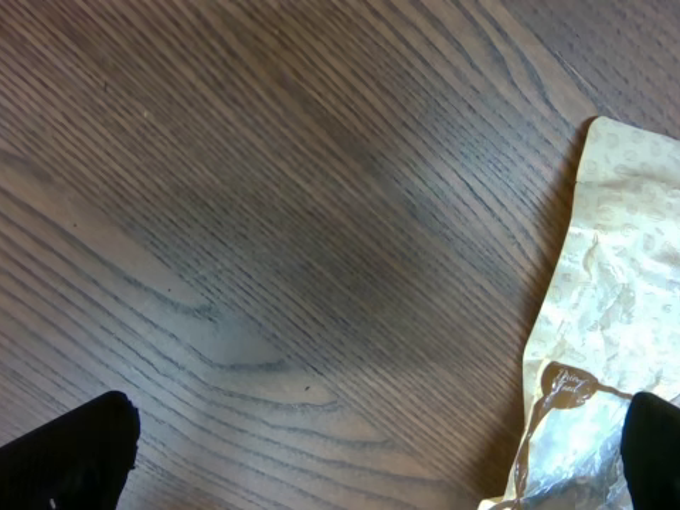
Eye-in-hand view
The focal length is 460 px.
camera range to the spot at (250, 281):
0.194 m.
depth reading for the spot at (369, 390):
0.204 m.
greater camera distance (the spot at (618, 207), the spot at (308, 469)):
The spot at (308, 469).
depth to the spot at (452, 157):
0.178 m.
